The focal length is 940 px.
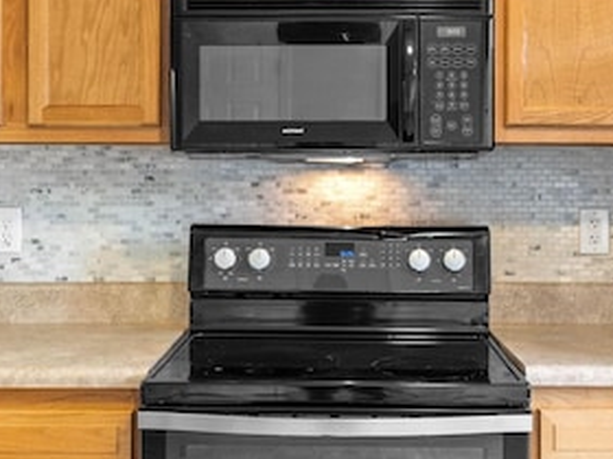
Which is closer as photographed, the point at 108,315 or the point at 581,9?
the point at 581,9

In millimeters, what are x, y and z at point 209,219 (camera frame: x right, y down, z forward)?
(-257, -28, 2512)

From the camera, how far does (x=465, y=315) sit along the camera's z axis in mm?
2326

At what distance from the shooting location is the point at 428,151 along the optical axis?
83.1 inches

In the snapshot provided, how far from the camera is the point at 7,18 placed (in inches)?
85.9

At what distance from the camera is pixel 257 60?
2113 millimetres

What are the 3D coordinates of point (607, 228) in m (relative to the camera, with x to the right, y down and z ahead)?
(0.80, 0.00, 2.49)

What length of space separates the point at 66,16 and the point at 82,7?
41 millimetres

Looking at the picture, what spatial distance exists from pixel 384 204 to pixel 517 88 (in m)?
0.52

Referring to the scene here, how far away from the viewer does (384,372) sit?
199 centimetres

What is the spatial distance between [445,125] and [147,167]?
0.85m

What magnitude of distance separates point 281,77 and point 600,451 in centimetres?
105

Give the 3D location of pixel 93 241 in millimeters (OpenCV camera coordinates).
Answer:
(-567, 30, 2534)

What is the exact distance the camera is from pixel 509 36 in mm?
2136

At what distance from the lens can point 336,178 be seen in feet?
8.19

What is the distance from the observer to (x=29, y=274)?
254 centimetres

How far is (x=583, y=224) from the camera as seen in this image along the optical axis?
97.9 inches

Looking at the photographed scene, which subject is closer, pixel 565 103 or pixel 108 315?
pixel 565 103

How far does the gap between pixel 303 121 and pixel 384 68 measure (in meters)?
0.22

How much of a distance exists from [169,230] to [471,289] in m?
0.81
